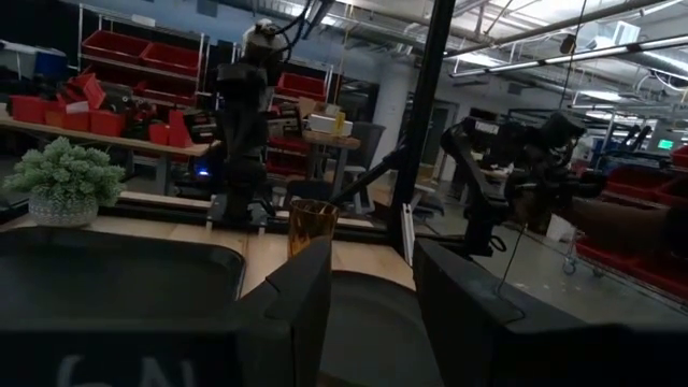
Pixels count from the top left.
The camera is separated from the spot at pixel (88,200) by 0.590 m.
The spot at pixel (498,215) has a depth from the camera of 0.839 m.
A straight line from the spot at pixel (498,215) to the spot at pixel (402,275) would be 0.319 m long.
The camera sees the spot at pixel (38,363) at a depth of 0.034 m.
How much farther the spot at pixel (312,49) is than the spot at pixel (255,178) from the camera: 4.463 m.
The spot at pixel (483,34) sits 4.869 m from the camera.
